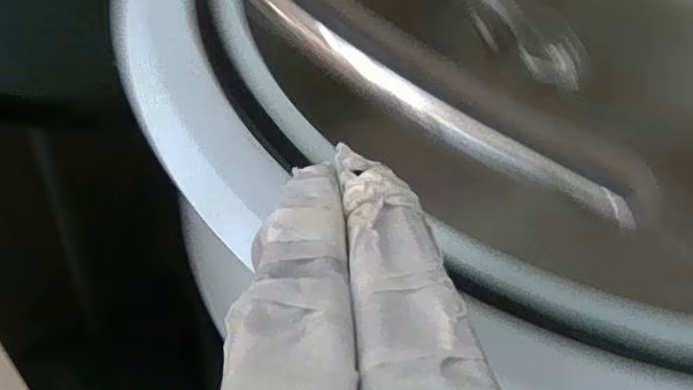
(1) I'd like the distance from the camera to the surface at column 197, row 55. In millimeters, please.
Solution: 213 mm
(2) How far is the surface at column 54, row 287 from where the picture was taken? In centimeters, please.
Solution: 28.0 cm
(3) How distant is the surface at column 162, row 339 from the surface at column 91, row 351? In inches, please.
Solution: 1.0 in
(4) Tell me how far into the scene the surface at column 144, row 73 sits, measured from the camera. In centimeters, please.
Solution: 20.8 cm
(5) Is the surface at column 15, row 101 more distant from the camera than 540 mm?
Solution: No
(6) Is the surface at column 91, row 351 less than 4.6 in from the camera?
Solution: No
